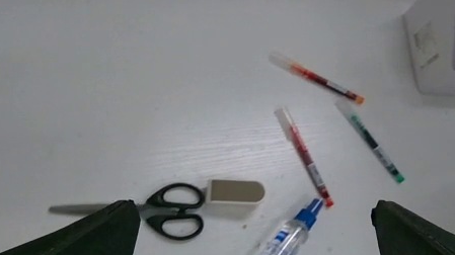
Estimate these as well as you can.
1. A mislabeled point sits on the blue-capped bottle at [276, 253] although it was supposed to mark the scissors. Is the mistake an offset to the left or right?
right
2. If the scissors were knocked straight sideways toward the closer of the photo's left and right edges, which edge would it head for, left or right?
left
